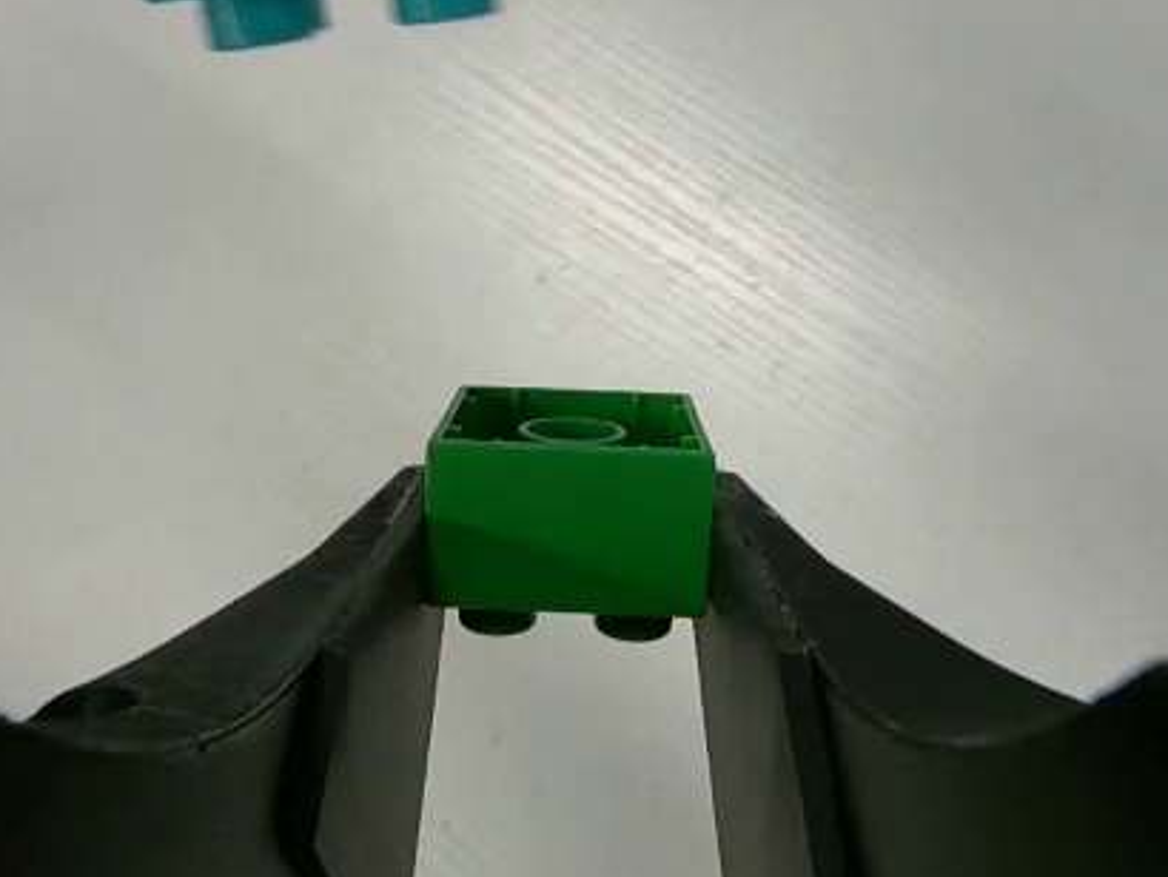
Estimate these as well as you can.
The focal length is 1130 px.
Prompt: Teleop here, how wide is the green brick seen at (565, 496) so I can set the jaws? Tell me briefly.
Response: Maybe 32 mm.

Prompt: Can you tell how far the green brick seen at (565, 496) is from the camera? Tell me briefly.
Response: About 123 mm.

